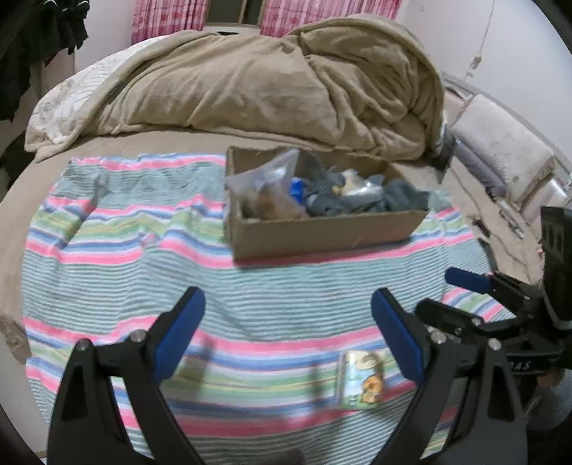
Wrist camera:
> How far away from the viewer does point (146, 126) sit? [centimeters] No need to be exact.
Point (146, 126) sits about 40 centimeters away.
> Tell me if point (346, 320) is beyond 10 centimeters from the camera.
Yes.
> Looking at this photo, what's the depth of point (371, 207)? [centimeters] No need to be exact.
Depth: 27 centimeters.
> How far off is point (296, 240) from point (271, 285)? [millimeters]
They're about 50 millimeters apart.
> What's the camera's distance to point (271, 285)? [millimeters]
I'd estimate 214 millimeters.
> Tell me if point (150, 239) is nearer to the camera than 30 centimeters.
Yes.
